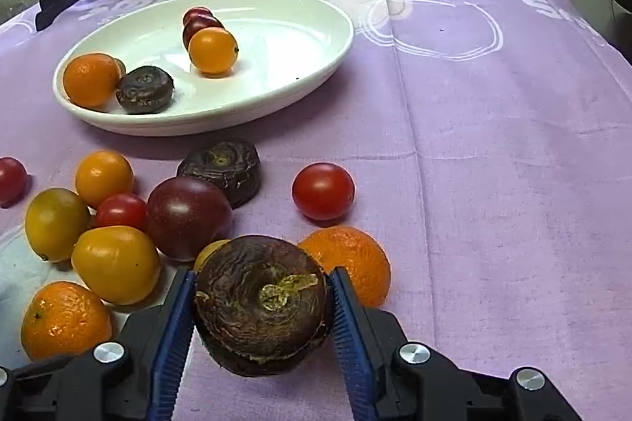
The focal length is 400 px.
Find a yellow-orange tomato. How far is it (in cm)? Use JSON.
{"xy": [212, 49], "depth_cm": 30.0}
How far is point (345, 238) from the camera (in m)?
0.155
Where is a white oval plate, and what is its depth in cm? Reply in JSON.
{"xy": [291, 37], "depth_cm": 35.3}
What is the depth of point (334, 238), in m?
0.157
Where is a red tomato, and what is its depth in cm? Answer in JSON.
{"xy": [324, 189], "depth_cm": 19.4}
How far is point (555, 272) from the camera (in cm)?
15.5
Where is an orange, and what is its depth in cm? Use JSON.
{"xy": [345, 248], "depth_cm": 15.1}
